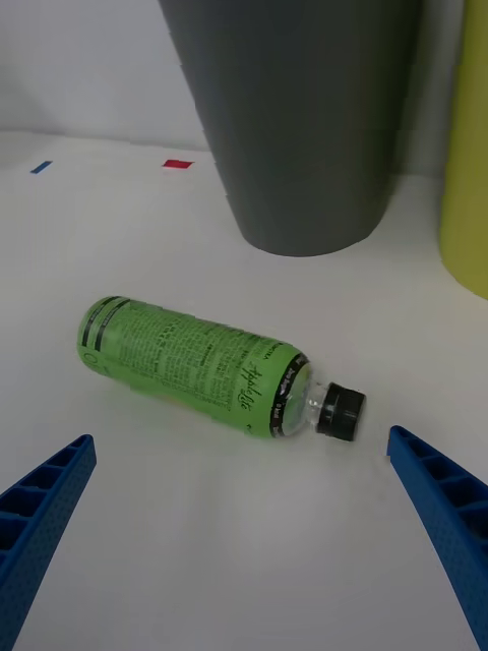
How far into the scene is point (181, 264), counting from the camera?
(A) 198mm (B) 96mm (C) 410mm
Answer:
C
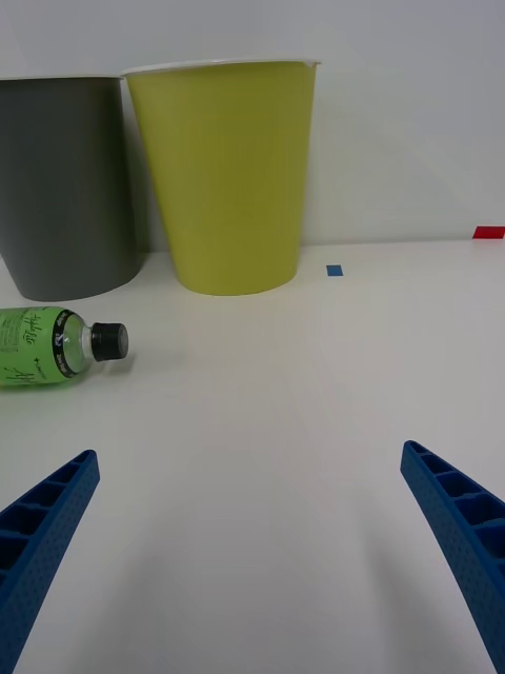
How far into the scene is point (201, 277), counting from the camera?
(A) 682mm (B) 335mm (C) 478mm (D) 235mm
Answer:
C
